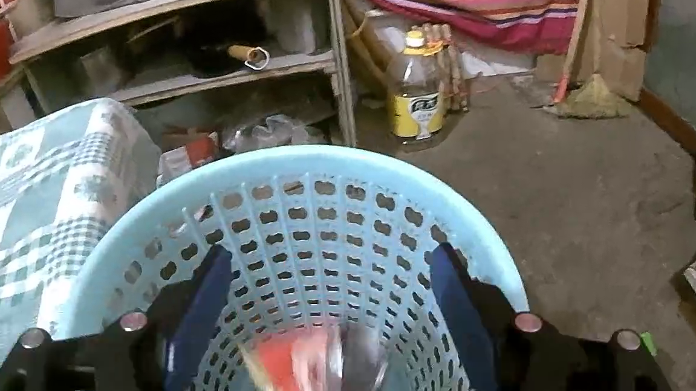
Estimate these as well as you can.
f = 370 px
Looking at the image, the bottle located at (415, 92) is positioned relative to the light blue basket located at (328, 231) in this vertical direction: up.
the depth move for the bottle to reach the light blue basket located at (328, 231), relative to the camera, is closer
